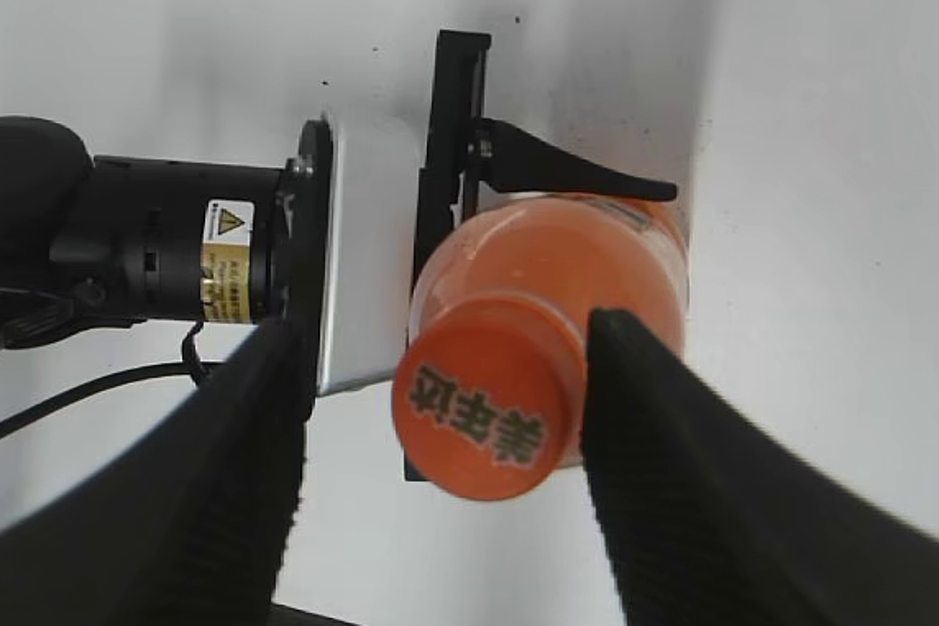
Input: Measure how far the cap at (488, 396) is from the gripper's fingertips.
Output: Approximately 0.3 inches.
